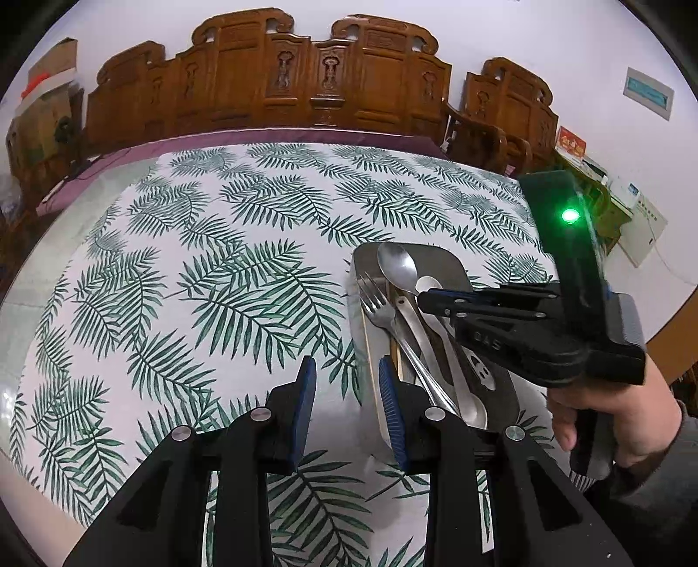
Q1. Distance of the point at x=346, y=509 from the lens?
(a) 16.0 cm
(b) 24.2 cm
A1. (a)

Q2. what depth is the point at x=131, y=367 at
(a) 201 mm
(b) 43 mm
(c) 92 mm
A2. (a)

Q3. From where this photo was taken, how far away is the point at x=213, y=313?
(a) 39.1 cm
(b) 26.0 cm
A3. (b)

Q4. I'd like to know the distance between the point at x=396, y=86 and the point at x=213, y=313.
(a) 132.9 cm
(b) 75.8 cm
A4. (a)

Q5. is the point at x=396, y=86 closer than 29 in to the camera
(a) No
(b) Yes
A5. (a)

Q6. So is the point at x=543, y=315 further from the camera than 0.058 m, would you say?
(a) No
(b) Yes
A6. (b)

